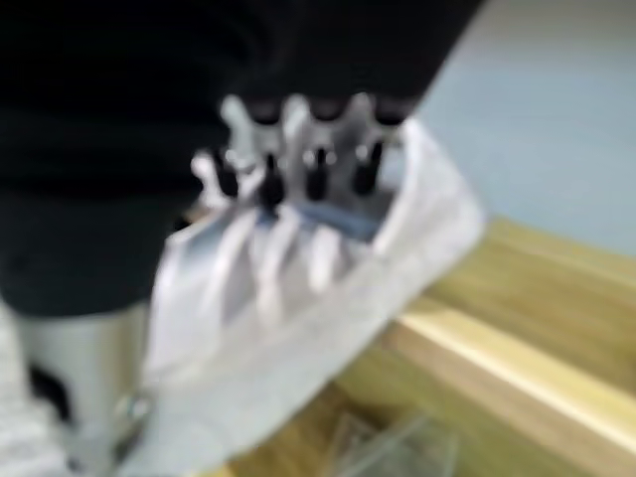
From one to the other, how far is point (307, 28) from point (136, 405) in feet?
0.361

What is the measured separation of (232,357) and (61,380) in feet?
0.226

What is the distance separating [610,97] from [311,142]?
1.525 ft

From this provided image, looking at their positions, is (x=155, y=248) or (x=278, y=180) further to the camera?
(x=278, y=180)

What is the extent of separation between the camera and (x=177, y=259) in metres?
0.175

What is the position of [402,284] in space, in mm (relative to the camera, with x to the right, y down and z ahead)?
(52, 16, 162)

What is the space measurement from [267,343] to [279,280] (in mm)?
34

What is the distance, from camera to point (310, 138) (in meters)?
0.163

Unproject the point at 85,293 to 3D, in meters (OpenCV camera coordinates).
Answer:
(-0.047, 0.009, 0.069)

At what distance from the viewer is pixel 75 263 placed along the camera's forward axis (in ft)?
0.206

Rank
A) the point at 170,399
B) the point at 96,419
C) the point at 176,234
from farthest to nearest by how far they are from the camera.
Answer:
the point at 176,234
the point at 170,399
the point at 96,419

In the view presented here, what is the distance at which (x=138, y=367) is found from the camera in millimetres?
89

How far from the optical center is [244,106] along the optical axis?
4.25 inches

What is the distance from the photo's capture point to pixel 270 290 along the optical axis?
0.525 ft

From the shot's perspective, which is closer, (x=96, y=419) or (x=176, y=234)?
(x=96, y=419)

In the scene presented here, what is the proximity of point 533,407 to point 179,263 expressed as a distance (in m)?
0.185

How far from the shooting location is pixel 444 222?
0.174m

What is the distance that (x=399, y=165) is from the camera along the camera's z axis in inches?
6.65

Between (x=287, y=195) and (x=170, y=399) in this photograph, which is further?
(x=287, y=195)

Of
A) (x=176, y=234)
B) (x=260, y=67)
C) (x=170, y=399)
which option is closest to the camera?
(x=260, y=67)

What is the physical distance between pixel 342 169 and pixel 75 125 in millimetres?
147

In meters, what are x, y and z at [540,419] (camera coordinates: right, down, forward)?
(0.105, 0.073, 0.138)

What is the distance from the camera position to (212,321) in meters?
0.156
